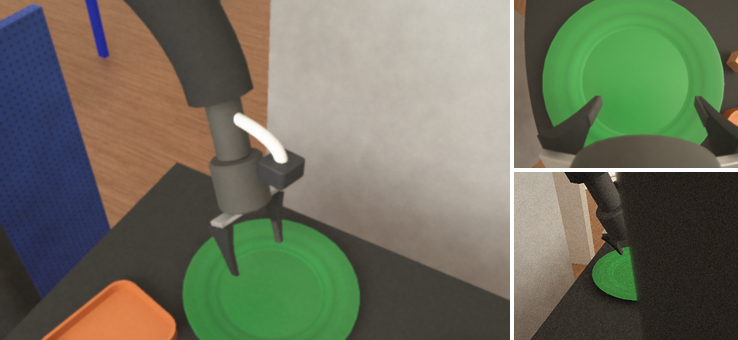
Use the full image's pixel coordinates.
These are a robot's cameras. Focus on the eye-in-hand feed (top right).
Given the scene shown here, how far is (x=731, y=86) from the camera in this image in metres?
0.204

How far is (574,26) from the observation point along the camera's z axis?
18.7 centimetres

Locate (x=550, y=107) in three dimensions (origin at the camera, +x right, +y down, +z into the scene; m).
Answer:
(-0.094, 0.030, 0.182)

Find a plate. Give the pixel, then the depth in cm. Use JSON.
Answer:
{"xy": [633, 67], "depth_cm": 19.7}

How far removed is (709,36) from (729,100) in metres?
0.103

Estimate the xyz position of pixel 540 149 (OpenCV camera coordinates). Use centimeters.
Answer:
(-45.3, 33.8, 71.0)

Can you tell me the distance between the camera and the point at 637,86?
0.197 metres

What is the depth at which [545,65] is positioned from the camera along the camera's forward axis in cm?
18.3

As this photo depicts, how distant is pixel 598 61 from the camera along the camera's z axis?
19.6 centimetres

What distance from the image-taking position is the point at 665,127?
0.195 meters

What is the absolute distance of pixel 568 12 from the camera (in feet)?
0.660

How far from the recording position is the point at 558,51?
0.186 metres
